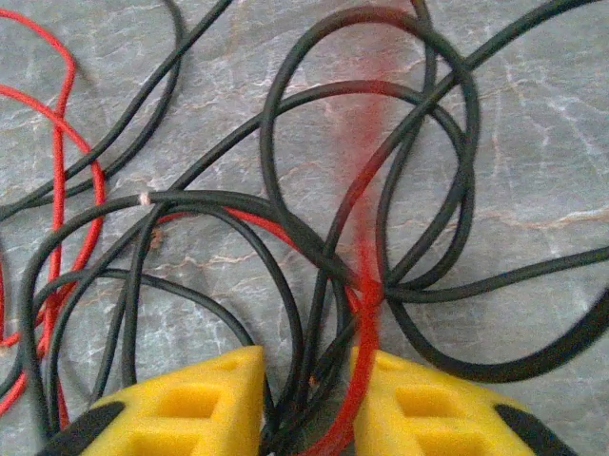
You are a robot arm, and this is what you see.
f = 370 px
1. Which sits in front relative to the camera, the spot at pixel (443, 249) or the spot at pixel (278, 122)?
the spot at pixel (443, 249)
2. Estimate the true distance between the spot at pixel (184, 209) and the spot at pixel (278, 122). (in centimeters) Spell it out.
four centimetres
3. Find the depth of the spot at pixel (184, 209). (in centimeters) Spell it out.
twelve centimetres
